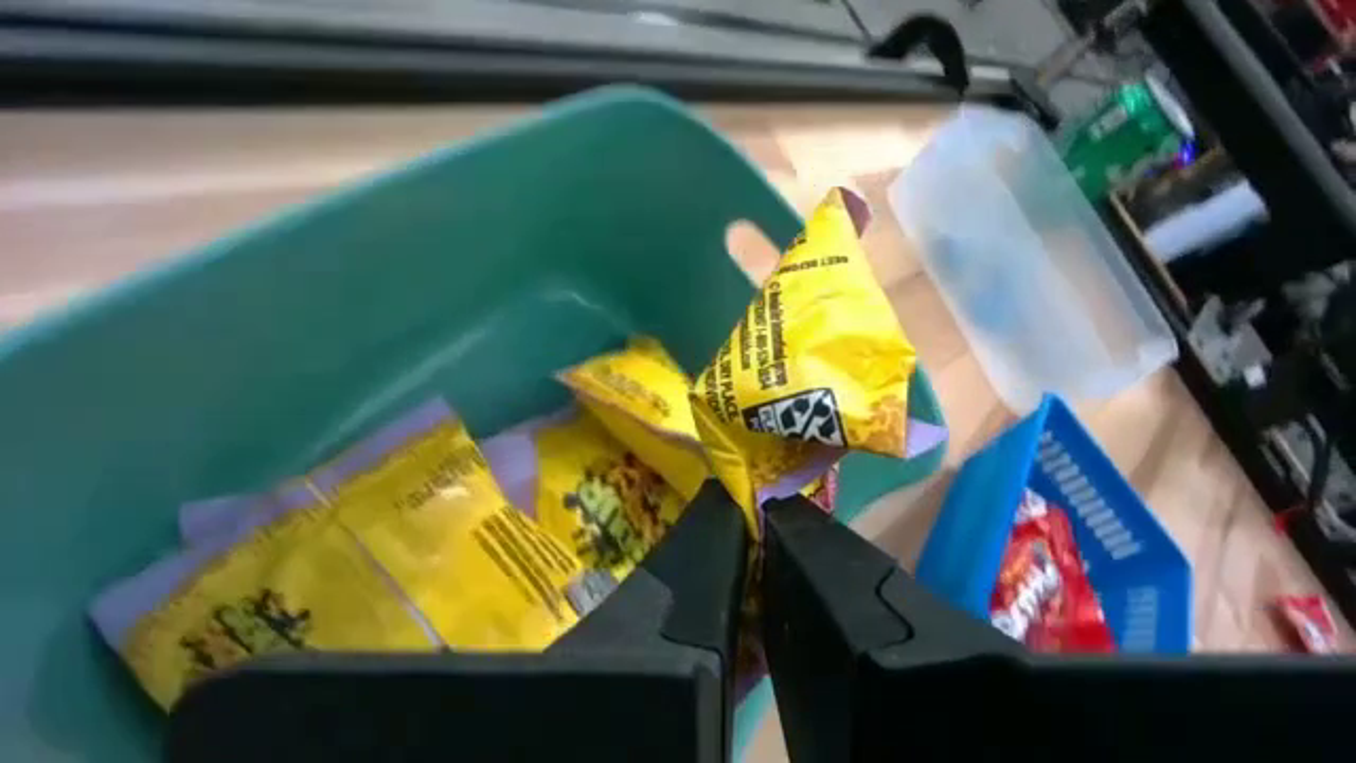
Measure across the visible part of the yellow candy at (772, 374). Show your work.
Physical size ≈ 3.3 cm
Opposite edges: (694, 414), (894, 312)
Size in the image = √((894 − 694)² + (414 − 312)²) = 225 px
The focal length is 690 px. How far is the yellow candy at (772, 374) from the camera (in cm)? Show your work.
Depth = focal length × physical size / size in the image = 690 × 3.3 / 225 = 10.1 cm
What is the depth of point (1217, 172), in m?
0.915
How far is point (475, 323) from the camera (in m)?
0.218
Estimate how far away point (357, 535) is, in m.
0.154
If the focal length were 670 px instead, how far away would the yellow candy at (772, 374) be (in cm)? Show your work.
Depth = focal length × physical size / size in the image = 670 × 3.3 / 225 = 9.8 cm
